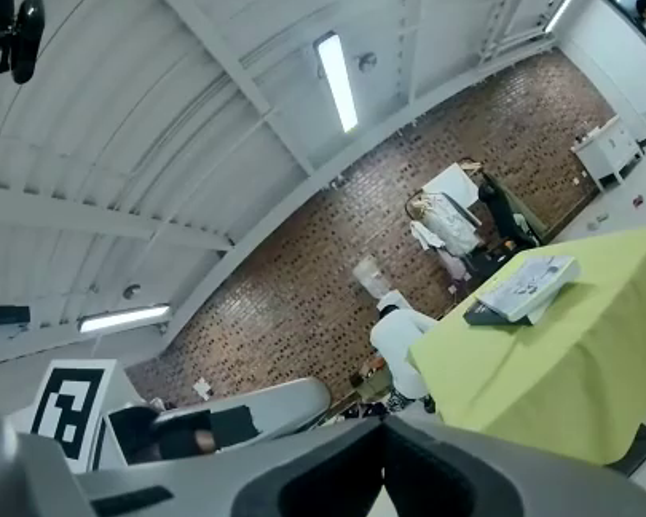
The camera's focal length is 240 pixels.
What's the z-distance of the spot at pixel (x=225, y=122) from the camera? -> I'd say 210.5 cm.
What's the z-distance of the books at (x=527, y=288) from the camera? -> I'd say 40.7 cm.
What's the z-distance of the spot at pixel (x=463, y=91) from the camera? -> I'd say 295.1 cm.
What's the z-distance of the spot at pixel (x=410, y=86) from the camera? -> I'd say 282.4 cm.
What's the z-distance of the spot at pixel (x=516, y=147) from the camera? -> I'd say 264.2 cm.
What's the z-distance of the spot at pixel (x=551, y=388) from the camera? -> I'd say 22.4 cm.
